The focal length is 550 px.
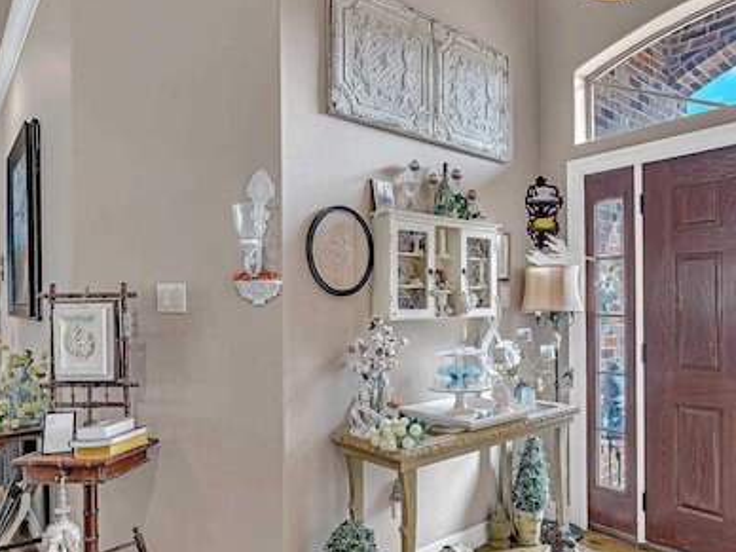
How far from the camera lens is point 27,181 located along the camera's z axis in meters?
3.13

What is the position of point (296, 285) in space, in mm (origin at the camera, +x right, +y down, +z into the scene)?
(-288, 45, 2306)

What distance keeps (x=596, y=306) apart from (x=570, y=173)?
0.81m

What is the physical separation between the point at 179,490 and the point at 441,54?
243cm

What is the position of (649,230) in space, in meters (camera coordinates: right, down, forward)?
(1.53, -0.24, 2.89)

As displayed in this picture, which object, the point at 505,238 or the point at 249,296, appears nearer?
the point at 249,296

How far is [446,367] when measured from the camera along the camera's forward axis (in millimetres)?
2499

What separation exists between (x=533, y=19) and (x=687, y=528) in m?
3.09

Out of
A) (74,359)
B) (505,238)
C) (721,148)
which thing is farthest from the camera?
(505,238)

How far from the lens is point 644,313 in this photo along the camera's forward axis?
9.54 ft

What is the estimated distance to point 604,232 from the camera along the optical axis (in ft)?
10.2

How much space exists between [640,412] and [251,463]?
2086 millimetres

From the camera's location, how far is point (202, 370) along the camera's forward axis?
2294mm

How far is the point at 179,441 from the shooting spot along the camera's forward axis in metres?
2.30

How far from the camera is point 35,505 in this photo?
10.3 ft

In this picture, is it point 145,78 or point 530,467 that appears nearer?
point 145,78

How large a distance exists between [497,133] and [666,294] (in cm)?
129

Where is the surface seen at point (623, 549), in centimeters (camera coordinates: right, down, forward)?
(140, 150, 284)

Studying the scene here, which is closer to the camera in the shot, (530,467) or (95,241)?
(95,241)

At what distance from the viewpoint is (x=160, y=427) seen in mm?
2310

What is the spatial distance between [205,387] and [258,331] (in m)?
0.33

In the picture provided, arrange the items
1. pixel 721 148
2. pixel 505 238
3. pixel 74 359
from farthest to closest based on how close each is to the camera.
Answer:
pixel 505 238
pixel 721 148
pixel 74 359

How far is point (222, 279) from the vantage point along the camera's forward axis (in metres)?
2.29
